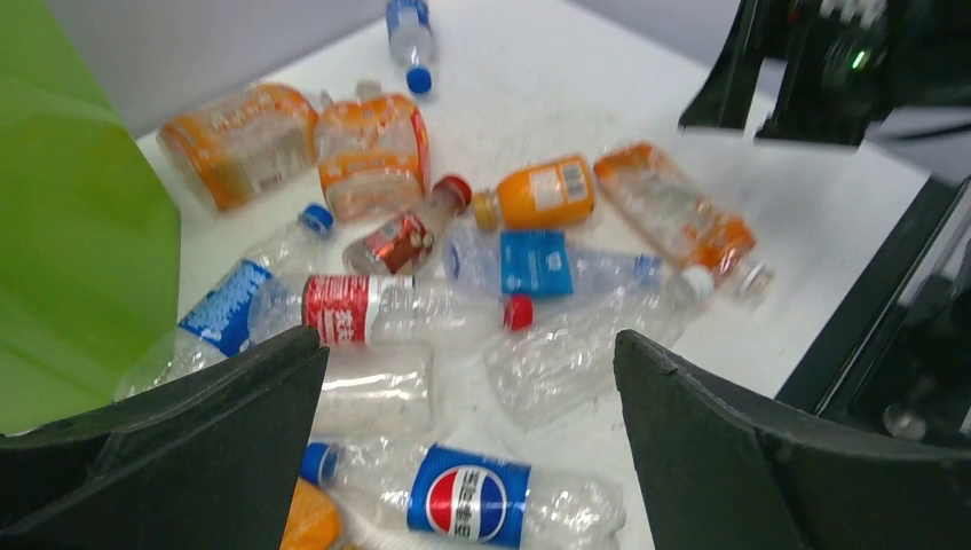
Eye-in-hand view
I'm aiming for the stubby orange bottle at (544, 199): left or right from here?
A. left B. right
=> B.
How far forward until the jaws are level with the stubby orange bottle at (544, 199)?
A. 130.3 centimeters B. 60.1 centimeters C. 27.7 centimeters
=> C.
